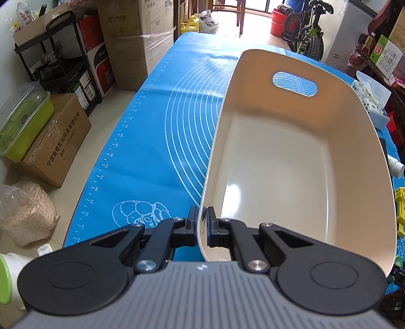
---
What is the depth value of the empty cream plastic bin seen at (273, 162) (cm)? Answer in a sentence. I'd say 27.7 cm.
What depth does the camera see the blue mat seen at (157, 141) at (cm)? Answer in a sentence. The blue mat seen at (157, 141) sits about 28.9 cm away.
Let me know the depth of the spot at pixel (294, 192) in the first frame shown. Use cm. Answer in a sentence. I'd estimate 25.2 cm.
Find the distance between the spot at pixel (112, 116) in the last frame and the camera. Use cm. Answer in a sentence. The spot at pixel (112, 116) in the last frame sits about 92.8 cm away.
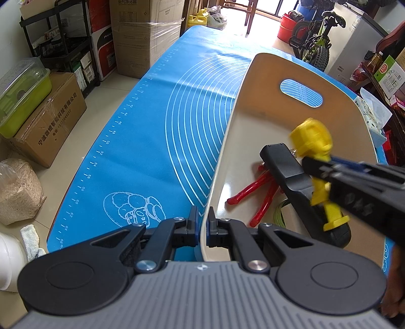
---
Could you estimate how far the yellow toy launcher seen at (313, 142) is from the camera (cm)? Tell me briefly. 16.0 cm from the camera.
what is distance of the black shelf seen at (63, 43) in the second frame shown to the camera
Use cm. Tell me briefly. Approximately 56.0 cm.
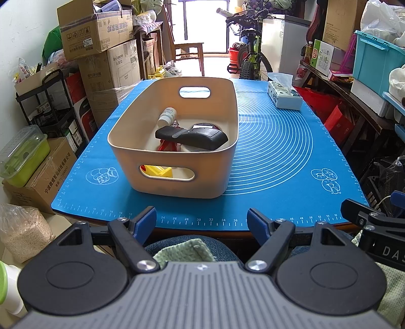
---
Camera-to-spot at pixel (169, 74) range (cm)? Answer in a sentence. The spot at pixel (169, 74) sits about 182.4 cm away.
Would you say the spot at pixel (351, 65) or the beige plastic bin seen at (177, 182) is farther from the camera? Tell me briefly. The spot at pixel (351, 65), by depth.
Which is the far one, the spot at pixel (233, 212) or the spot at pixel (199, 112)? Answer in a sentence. The spot at pixel (199, 112) sits farther back.
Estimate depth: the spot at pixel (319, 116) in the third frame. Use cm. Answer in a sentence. I'd estimate 107.9 cm.
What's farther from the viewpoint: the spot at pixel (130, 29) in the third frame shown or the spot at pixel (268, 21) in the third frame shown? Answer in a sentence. The spot at pixel (268, 21) in the third frame shown is the more distant one.
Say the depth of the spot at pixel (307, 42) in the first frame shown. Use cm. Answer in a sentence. The camera is 60.4 cm from the spot at pixel (307, 42) in the first frame shown.
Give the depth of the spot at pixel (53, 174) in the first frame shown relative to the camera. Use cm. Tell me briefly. Roughly 64.1 cm from the viewpoint.
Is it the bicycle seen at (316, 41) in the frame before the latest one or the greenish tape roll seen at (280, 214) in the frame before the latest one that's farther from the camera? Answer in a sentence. It would be the bicycle.
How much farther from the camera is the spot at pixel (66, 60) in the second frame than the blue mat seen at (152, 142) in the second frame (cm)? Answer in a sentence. The spot at pixel (66, 60) in the second frame is 33.5 cm farther back.
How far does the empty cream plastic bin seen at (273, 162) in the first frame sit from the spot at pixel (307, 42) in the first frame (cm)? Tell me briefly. Estimated: 71.0 cm.
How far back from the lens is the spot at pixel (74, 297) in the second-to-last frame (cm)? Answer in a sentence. The spot at pixel (74, 297) in the second-to-last frame sits about 3.6 cm away.
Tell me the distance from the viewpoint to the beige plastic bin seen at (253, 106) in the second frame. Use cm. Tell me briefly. 31.5 cm or so.
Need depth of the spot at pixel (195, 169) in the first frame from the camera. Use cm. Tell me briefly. Depth: 26.7 cm.
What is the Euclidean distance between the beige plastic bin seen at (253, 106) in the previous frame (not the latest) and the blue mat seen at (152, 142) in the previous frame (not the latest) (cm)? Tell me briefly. Estimated: 18.3 cm.
